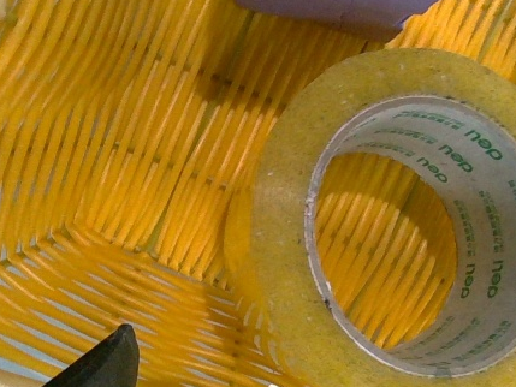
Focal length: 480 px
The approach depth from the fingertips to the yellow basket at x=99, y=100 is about 9.3 cm.
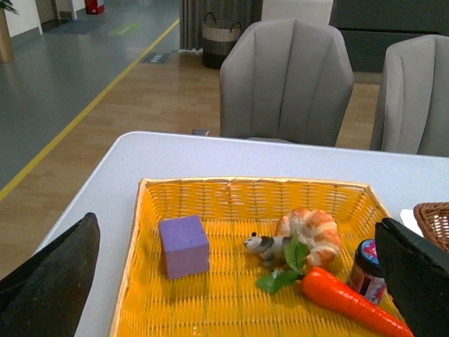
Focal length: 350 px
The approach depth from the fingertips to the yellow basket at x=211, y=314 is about 19.6 cm.
